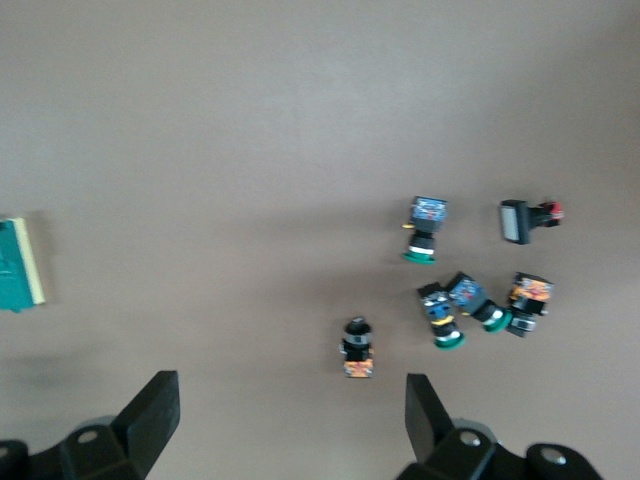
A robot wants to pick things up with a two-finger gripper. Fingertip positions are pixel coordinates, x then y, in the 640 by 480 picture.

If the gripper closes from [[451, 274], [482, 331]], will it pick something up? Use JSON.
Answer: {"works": true}

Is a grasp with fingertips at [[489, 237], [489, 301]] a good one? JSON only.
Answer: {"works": false, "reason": "finger_hits_object"}

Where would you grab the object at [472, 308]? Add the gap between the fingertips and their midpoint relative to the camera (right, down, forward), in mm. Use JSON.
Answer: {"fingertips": [[473, 268], [475, 330]], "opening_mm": 83, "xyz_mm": [192, 74, 488]}

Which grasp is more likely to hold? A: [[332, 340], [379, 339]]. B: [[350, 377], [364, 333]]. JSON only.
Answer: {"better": "A", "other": "finger_hits_object"}

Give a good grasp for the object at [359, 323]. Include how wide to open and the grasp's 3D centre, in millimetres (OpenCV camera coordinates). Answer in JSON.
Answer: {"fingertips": [[332, 344], [379, 345]], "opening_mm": 62, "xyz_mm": [44, 137, 512]}

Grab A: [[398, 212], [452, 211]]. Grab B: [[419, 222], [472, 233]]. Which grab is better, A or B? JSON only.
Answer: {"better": "A", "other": "finger_hits_object"}

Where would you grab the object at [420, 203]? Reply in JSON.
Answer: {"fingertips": [[396, 256], [432, 191]]}

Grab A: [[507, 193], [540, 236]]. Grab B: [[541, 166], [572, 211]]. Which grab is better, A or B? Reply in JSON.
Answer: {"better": "A", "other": "misses"}

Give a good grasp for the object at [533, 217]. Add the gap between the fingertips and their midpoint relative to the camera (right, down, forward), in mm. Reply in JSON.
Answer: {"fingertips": [[527, 196], [532, 234]], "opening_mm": 46, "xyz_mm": [247, -31, 458]}

